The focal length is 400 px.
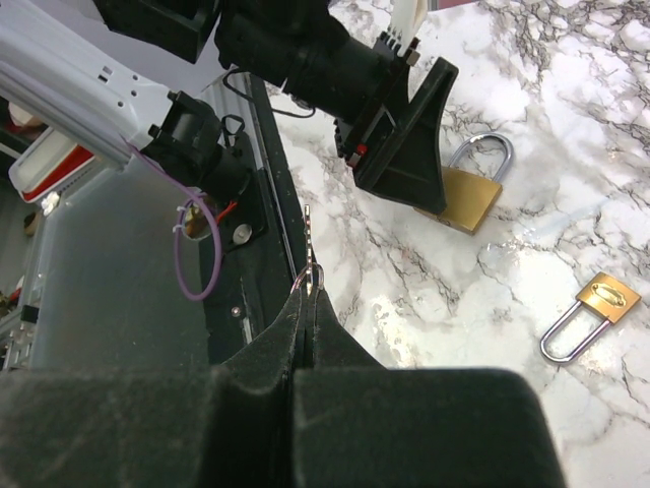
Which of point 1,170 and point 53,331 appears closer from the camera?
point 53,331

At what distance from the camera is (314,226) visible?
1.511 ft

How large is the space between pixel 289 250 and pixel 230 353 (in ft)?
0.436

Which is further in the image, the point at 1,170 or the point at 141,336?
the point at 1,170

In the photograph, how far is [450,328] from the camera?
1.098 feet

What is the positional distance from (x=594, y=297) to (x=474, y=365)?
99 millimetres

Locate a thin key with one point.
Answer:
(308, 238)

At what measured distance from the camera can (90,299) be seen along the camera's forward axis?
636 mm

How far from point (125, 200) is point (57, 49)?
14.91 inches

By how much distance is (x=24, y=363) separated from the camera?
659 millimetres

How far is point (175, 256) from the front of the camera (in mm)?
565

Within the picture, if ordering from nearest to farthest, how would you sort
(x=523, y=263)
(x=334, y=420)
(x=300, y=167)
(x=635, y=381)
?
(x=334, y=420) < (x=635, y=381) < (x=523, y=263) < (x=300, y=167)

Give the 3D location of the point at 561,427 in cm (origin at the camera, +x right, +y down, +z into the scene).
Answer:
(15.9, 12.4, 26.9)

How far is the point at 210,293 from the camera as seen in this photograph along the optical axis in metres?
0.497

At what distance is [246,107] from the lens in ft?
2.109

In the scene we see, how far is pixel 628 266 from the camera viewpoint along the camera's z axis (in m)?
0.288

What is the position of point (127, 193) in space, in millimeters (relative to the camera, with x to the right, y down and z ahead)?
(-365, -96, 723)

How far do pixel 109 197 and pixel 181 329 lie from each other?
396 millimetres
